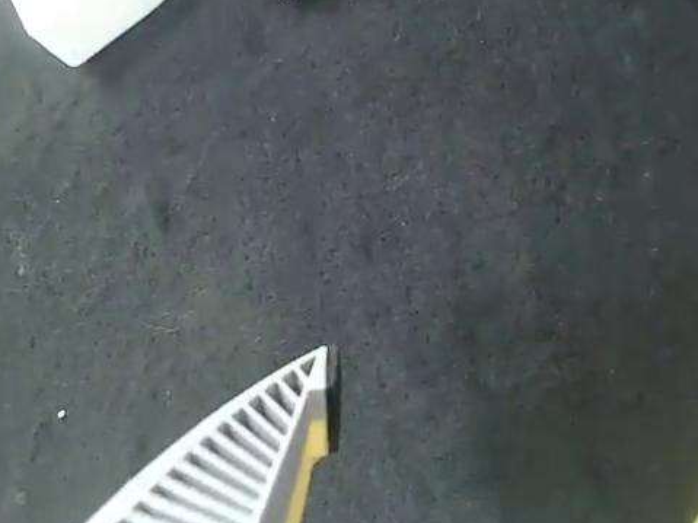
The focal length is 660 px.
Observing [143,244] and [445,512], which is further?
[143,244]

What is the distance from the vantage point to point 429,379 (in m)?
0.162

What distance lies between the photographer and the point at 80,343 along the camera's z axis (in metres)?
0.211

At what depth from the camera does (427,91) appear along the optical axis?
0.592 feet

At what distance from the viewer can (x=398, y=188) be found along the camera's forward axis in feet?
0.582

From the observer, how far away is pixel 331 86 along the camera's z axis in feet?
0.636

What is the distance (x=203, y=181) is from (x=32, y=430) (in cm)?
9.5

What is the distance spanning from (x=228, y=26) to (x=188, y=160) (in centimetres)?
4.6

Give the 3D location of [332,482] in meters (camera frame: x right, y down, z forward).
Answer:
(-0.004, 0.056, 0.166)

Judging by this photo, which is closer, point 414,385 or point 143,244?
point 414,385

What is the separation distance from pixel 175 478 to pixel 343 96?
4.85 inches

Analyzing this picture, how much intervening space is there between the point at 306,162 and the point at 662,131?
0.094 metres

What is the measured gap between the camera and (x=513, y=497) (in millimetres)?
147

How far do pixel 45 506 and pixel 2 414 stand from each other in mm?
36

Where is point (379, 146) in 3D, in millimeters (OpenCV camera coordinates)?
(9, -32, 183)

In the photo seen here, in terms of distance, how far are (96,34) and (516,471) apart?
0.183 m

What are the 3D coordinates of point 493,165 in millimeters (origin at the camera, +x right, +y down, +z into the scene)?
(37, -25, 168)

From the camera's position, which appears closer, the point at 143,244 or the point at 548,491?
the point at 548,491

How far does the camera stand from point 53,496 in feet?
0.663

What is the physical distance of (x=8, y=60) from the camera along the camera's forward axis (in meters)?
0.258

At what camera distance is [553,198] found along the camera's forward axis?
0.522 feet
